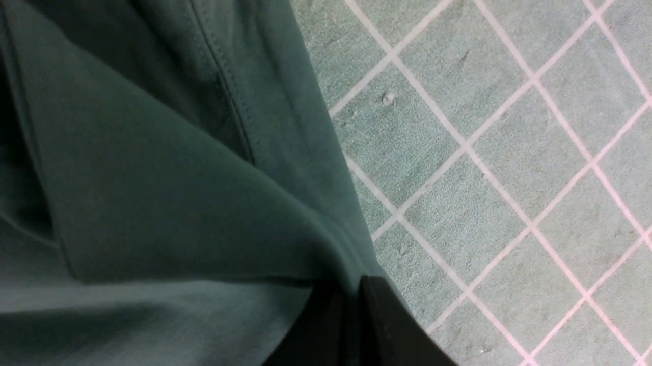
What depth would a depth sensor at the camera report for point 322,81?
16.1 cm.
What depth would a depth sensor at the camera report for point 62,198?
12.5 cm.
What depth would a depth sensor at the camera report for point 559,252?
19.7 cm.
